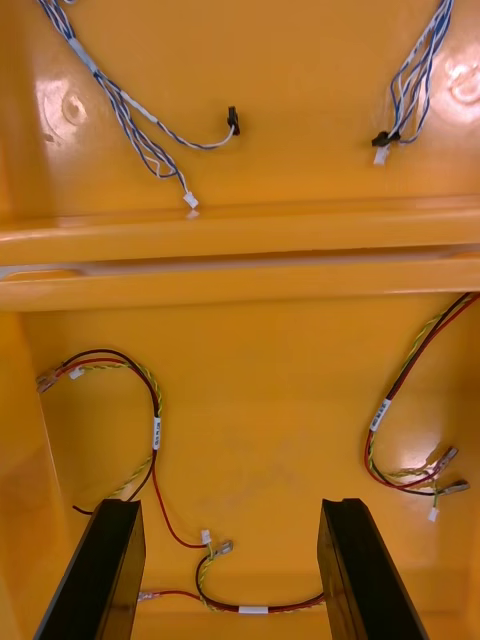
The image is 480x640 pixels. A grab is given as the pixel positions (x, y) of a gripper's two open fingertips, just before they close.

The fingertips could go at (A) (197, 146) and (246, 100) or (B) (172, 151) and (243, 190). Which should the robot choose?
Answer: A

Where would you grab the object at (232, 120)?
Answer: [[216, 65], [246, 184]]

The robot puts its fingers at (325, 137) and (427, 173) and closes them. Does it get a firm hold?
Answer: No

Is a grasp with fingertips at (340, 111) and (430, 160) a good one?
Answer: Yes

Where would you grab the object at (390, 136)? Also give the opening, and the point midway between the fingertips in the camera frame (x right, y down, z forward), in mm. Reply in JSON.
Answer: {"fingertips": [[356, 127], [410, 153]], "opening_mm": 33, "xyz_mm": [82, -96, 210]}

